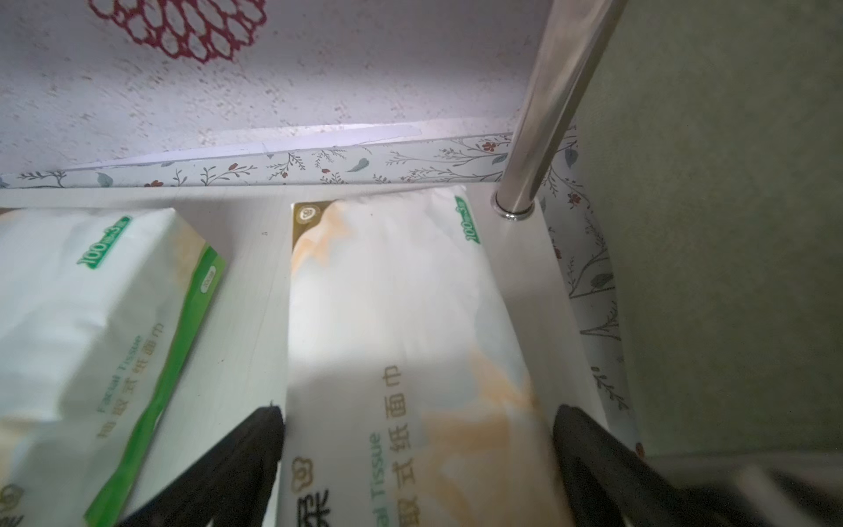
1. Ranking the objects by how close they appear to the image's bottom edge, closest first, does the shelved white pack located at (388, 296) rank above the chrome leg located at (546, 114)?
Yes
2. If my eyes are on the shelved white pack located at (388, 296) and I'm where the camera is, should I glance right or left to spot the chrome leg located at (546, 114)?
Right
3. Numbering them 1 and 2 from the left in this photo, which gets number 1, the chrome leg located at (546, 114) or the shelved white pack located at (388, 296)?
The shelved white pack
